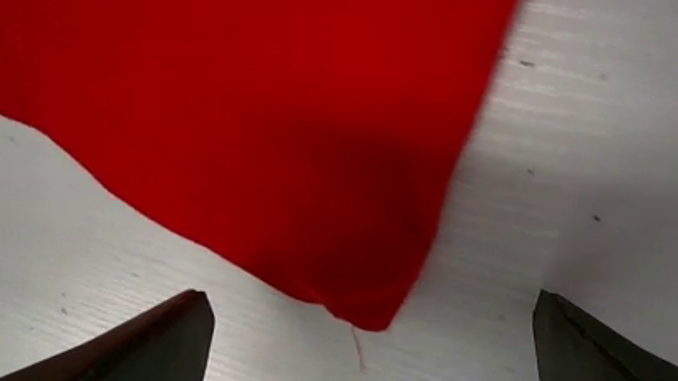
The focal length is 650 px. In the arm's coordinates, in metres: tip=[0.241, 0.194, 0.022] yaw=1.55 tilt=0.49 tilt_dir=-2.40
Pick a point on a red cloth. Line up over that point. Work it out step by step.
Red cloth: pixel (251, 20)
Going straight down, the gripper lands at: (391, 281)
Offset right in the image ≈ -0.031 m
Offset up in the image ≈ 0.060 m
Image right, in the arm's axes = (cos(yaw), sin(yaw)) = (cos(1.55), sin(1.55)) = (0.021, 1.000)
Image up, in the arm's axes = (-sin(yaw), cos(yaw)) = (-1.000, 0.021)
Move = offset right × image right + offset up × image up = -0.031 × (0.021, 1.000) + 0.060 × (-1.000, 0.021) = (-0.061, -0.030) m
Target = tip + move = (0.241, 0.194) + (-0.061, -0.030) = (0.180, 0.164) m
Distance to move = √((-0.061)² + (-0.030)²) = 0.068 m
Lined up already (within 0.02 m)? 0.068 ≥ 0.02, so no
